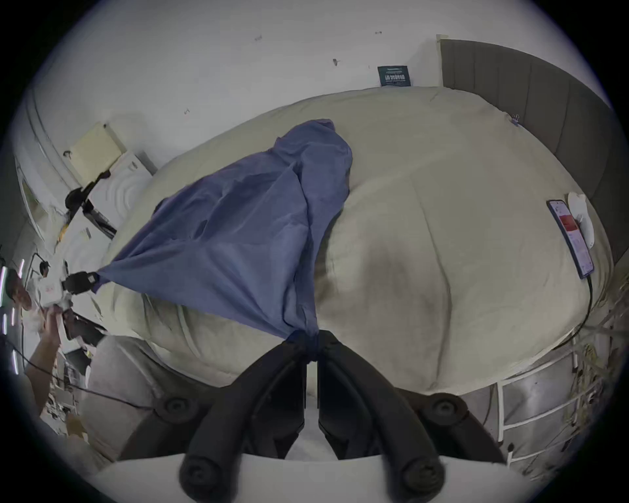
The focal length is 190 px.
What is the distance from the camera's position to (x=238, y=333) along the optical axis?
212 millimetres

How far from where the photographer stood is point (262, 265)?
202 mm

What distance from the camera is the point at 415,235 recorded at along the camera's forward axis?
0.207 m

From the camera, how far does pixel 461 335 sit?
5.49 inches

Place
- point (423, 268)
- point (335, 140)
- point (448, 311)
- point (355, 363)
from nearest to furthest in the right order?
point (355, 363)
point (448, 311)
point (423, 268)
point (335, 140)

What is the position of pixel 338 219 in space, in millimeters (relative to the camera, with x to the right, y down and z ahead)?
(33, -44, 251)

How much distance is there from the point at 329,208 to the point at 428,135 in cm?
29.7

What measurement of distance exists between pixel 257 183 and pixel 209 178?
0.132 metres

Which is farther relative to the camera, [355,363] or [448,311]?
[448,311]

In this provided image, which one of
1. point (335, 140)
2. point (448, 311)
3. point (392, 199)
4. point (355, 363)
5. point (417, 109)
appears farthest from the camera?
point (417, 109)

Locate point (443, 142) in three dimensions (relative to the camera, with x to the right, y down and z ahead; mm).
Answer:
(263, -224, 278)

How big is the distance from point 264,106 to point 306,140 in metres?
0.864

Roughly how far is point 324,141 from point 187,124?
125.6cm

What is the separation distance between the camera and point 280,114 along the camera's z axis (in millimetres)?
705

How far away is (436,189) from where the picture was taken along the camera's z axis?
0.759 ft

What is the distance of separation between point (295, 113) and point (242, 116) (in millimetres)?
522

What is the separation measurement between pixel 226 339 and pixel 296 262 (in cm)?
14.5

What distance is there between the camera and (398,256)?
0.201 metres

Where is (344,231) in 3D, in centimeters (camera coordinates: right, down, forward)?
(3.9, -2.7, 23.9)

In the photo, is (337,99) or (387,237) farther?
(337,99)

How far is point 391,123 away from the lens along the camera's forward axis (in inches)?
14.23

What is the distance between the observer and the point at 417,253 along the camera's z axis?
0.196 metres

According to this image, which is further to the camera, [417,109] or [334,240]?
[417,109]
